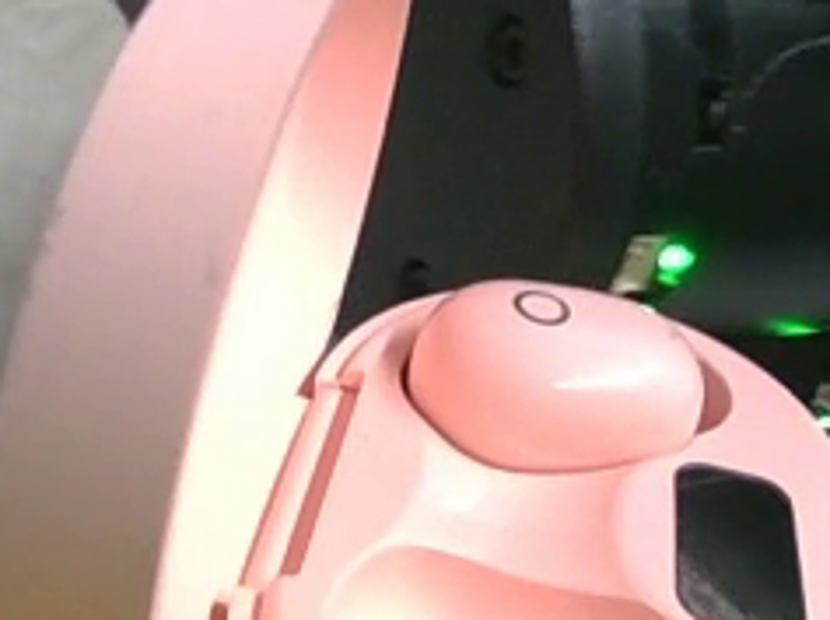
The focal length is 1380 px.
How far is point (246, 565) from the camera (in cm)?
8.1
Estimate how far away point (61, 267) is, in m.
0.066
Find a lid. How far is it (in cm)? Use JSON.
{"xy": [190, 274], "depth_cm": 6.5}
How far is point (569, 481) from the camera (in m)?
0.091
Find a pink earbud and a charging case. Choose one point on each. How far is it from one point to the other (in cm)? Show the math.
Pink earbud: pixel (541, 380), depth ≈ 9.1 cm
Charging case: pixel (516, 558), depth ≈ 8.4 cm
Gap in the image plane ≈ 1.0 cm
Depth gap = 9.1 - 8.4 = 0.7 cm
Distance = √(gap in the image plane² + depth gap²) = √(1.0² + 0.7²) = 1.2 cm
